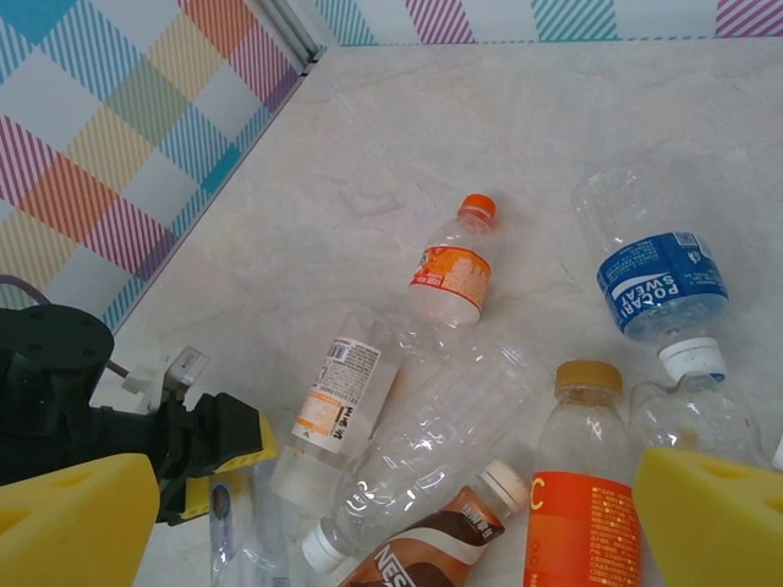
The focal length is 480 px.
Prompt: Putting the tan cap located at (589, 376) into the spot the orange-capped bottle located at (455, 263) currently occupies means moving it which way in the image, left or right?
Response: left

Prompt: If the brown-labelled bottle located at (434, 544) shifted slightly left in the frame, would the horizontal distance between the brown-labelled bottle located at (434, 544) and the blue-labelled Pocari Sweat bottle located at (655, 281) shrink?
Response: no

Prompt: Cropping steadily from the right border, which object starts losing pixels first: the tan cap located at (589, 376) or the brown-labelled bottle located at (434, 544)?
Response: the tan cap

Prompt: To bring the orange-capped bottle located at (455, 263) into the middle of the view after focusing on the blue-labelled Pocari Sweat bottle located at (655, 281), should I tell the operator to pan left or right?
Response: left

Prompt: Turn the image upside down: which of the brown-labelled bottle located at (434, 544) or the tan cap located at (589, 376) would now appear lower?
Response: the tan cap

